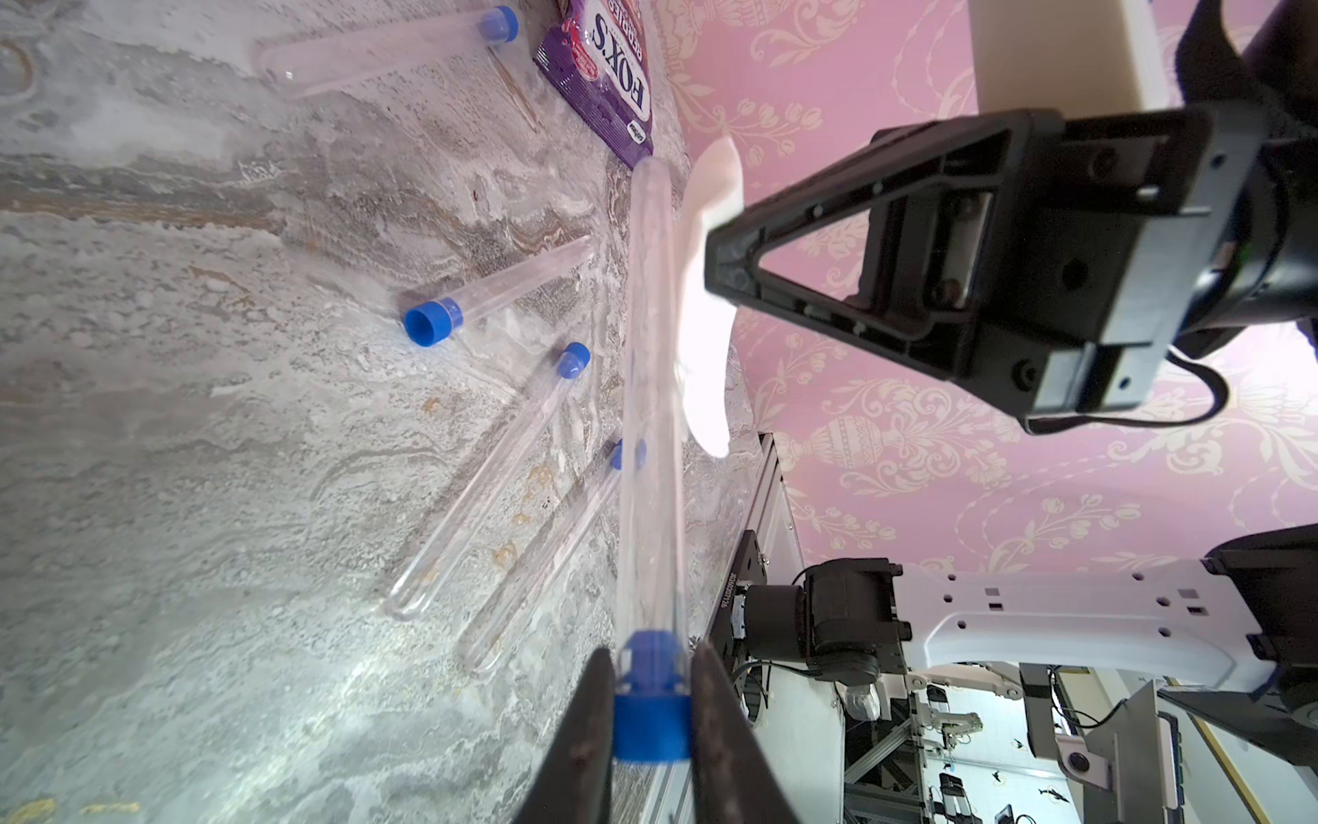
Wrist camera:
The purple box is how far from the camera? 31.9 cm
